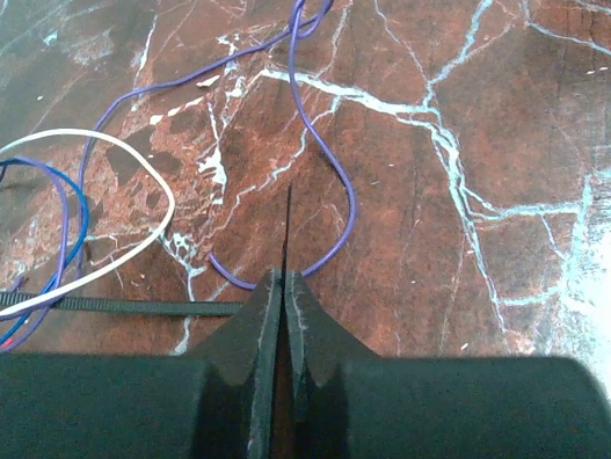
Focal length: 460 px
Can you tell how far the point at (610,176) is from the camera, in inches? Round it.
roughly 6 inches
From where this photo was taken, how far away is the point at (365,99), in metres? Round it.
roughly 0.18 metres
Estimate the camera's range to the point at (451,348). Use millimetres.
roughly 134 millimetres
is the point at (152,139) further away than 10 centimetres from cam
yep
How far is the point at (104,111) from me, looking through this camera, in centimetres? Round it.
roughly 22 centimetres
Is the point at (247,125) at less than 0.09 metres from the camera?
nope
